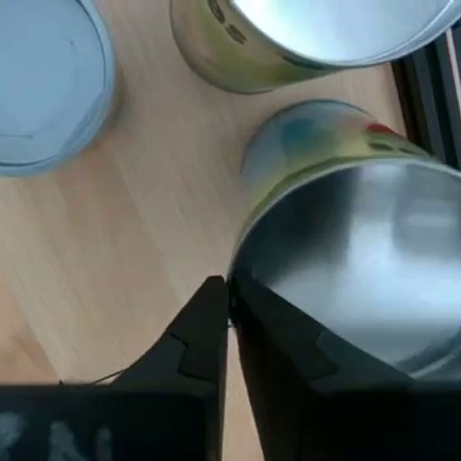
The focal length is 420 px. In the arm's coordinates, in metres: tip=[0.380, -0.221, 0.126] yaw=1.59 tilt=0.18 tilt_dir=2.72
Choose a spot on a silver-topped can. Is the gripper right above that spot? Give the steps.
Silver-topped can: pixel (260, 45)
Going straight down, the gripper lands at: (197, 232)
Offset right in the picture ≈ 0.004 m
Offset up in the picture ≈ 0.062 m
Picture right, in the arm's axes = (cos(yaw), sin(yaw)) = (cos(1.59), sin(1.59)) = (-0.019, 1.000)
Picture up, in the arm's axes = (-sin(yaw), cos(yaw)) = (-1.000, -0.019)
Move = offset right × picture right + offset up × picture up = 0.004 × (-0.019, 1.000) + 0.062 × (-1.000, -0.019) = (-0.062, 0.003) m
Goal = tip + move = (0.380, -0.221) + (-0.062, 0.003) = (0.318, -0.218) m
Distance to move = √((-0.062)² + 0.003²) = 0.062 m
Lined up (within 0.02 m)? 0.062 ≥ 0.02, so no
